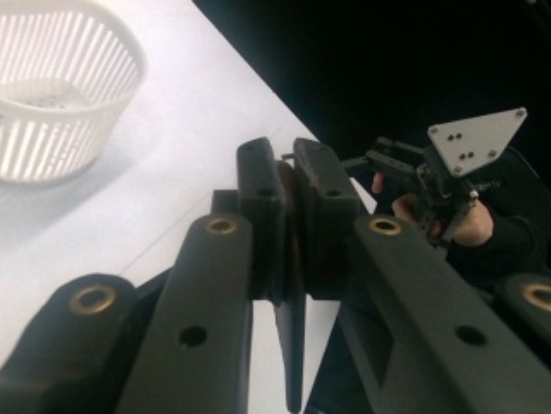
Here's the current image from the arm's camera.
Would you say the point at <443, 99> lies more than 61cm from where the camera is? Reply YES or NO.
YES.
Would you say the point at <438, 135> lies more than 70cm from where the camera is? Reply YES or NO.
NO.
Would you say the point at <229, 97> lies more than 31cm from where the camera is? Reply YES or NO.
YES.
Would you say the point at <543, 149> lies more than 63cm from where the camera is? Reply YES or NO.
YES.
